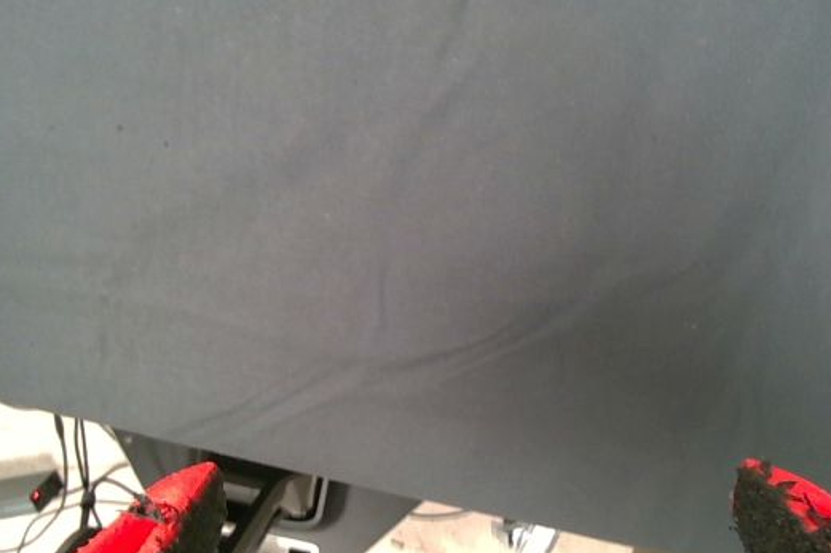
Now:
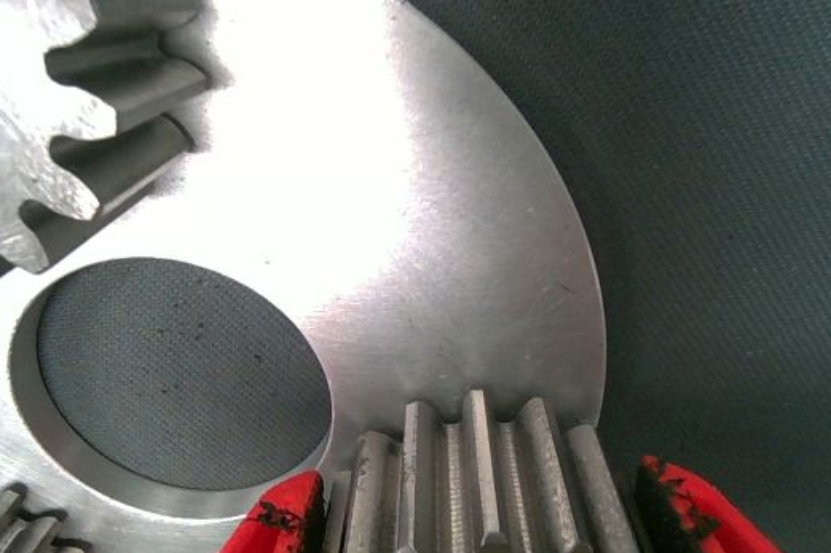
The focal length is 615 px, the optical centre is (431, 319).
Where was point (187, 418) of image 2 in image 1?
out of view
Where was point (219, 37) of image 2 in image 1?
out of view
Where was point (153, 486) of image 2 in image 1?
out of view
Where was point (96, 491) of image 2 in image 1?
out of view
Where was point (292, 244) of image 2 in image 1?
out of view
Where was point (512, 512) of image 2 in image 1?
out of view
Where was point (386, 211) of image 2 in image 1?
out of view
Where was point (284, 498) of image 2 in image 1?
on the gripper
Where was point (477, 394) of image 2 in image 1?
out of view
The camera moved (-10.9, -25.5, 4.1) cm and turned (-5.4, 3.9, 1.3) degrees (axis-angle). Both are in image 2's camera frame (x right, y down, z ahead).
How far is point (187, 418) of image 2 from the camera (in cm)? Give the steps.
In image 1: out of view, so can't triangulate
Depth ≈ 10.6 cm
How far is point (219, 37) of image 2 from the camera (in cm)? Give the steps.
In image 1: out of view, so can't triangulate
Depth ≈ 7.2 cm
